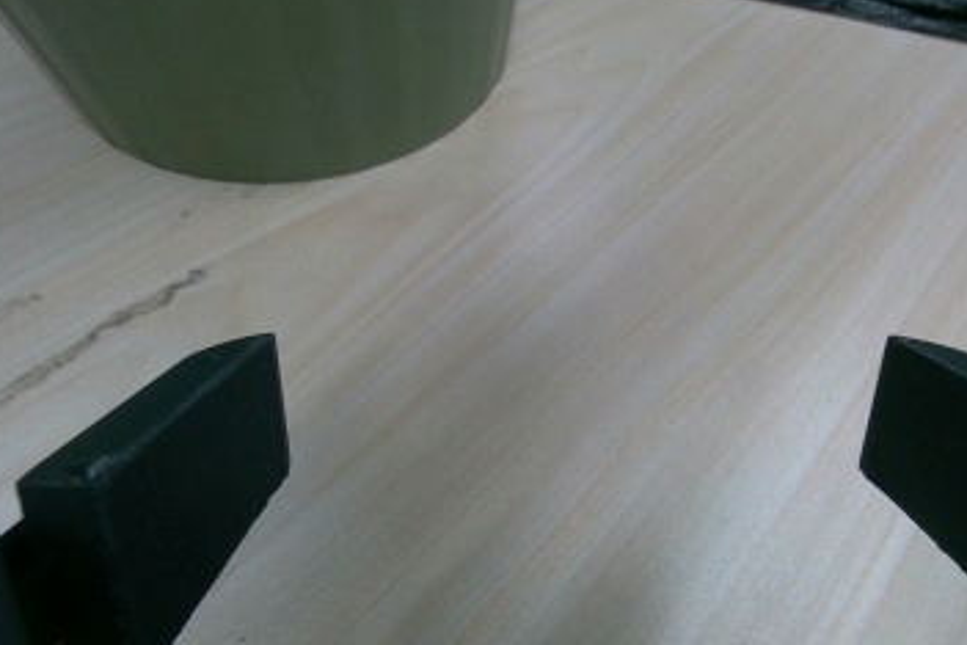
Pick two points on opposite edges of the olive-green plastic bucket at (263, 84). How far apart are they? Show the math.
True size ≈ 13.1 cm
Edge pixels: (59, 82), (494, 82)
Size in the image = 494 - 59 = 435 px
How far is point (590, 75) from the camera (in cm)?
23.1
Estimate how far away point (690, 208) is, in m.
0.199
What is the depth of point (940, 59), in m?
0.255
